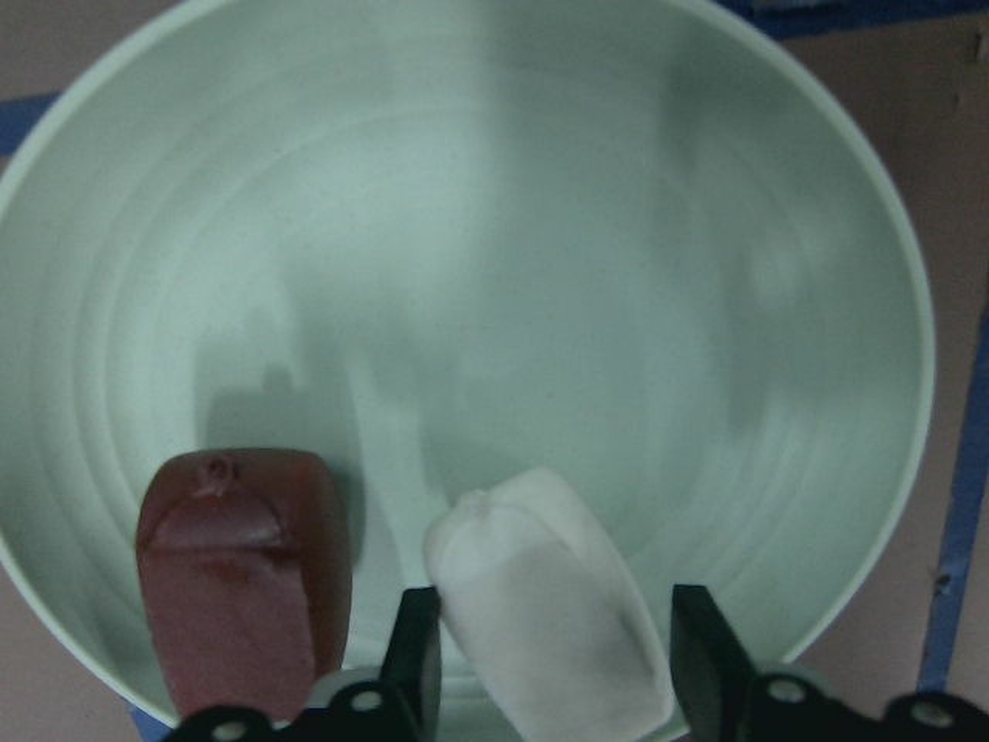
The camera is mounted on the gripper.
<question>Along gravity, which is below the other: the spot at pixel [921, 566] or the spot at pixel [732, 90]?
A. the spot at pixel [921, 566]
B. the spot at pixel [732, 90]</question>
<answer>A.</answer>
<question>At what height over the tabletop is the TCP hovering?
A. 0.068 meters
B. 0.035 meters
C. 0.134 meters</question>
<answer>B.</answer>
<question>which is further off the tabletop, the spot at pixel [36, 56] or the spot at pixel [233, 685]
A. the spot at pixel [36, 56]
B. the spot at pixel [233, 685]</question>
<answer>B.</answer>
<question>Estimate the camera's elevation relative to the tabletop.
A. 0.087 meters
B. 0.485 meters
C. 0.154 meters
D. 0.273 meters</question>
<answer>C.</answer>
